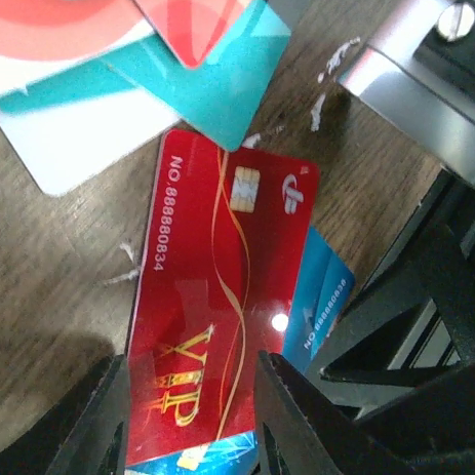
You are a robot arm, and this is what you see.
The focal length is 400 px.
**Question:** Along the viewing direction, how far away is the red card at pixel (228, 233)?
(A) 0.450 m
(B) 0.106 m
(C) 0.219 m
(D) 0.052 m
**Answer:** B

**Question:** The red card at pixel (228, 233): how long?
(A) 0.173 m
(B) 0.353 m
(C) 0.085 m
(D) 0.721 m
**Answer:** C

